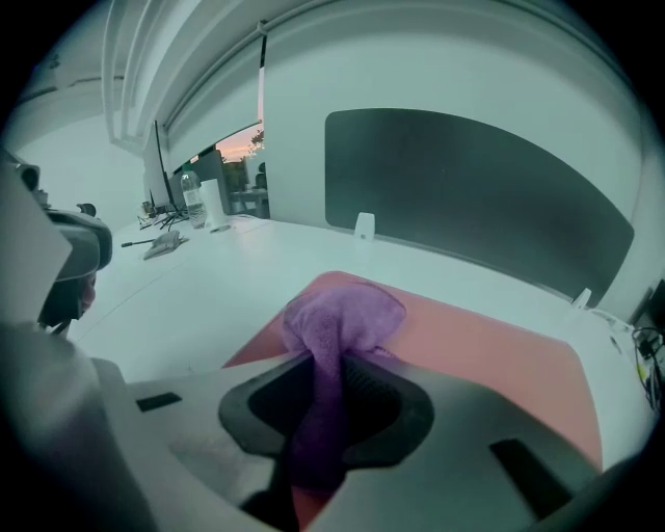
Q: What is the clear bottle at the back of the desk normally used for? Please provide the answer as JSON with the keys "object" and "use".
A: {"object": "bottle", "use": "holding liquids"}
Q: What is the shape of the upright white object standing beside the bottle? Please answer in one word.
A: Cylindrical
Q: depth check: the purple cloth at pixel (339, 322) beyond pixel (221, 239)?
A: No
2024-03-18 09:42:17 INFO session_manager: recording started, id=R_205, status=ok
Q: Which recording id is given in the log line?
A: The id is R_205.
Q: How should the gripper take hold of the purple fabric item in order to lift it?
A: Pinch a raised fold, then lift gently.
